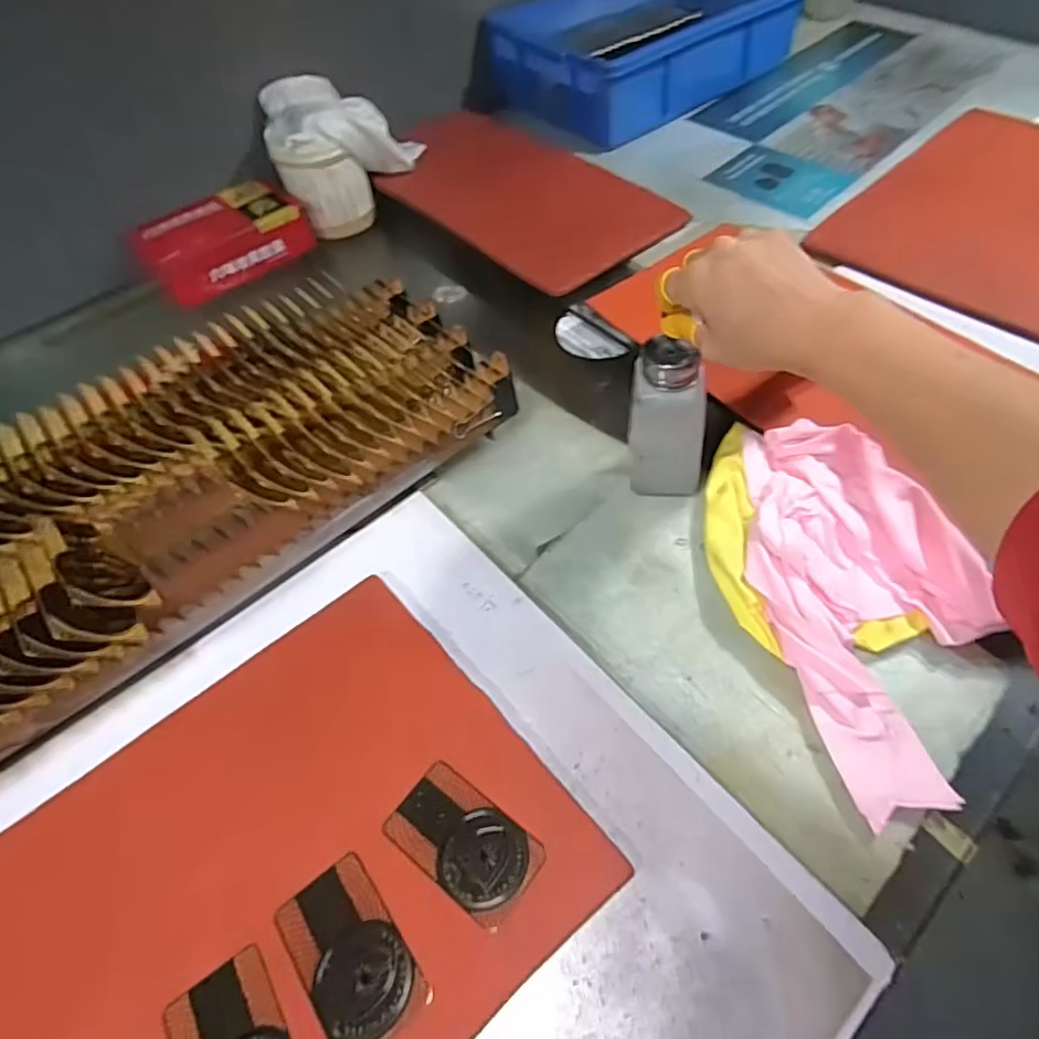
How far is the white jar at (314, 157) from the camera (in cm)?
76.2
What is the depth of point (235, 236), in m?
0.71
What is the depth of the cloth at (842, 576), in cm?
44.5
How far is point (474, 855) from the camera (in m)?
0.37
